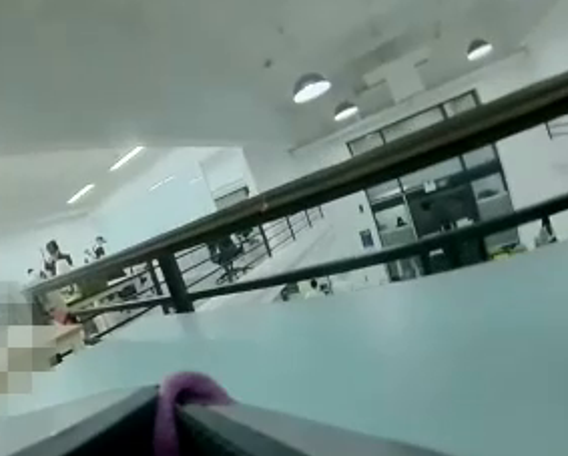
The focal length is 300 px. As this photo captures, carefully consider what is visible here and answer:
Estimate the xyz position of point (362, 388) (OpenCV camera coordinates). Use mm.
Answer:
(101, 185, 352)

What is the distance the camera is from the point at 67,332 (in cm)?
106.4

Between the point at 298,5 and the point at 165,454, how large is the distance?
14.231 feet

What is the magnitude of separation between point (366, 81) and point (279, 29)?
2.386m

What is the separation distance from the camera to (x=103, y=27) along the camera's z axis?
2.362m

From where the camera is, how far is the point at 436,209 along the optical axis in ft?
21.410

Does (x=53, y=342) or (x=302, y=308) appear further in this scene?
(x=53, y=342)

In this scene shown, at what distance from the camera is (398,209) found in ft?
22.148

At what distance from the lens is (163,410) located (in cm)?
8.8

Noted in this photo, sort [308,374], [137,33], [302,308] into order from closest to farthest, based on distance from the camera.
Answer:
[308,374], [302,308], [137,33]

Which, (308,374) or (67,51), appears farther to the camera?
(67,51)

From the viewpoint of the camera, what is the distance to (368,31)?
437.0 cm

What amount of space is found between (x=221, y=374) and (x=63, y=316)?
1483mm

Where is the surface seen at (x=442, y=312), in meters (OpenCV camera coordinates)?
(0.247, 0.123, 0.469)

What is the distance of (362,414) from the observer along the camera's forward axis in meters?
0.307

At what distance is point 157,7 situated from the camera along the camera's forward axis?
252.5 centimetres

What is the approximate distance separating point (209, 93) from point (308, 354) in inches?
157.91

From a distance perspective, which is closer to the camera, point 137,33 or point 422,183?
point 137,33

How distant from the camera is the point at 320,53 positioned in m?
4.498

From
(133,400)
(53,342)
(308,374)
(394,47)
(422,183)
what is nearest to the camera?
(133,400)

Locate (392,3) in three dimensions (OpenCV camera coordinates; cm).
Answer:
(171.5, -302.9, 388.2)

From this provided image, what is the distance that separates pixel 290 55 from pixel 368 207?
3656 millimetres

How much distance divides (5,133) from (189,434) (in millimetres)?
2676
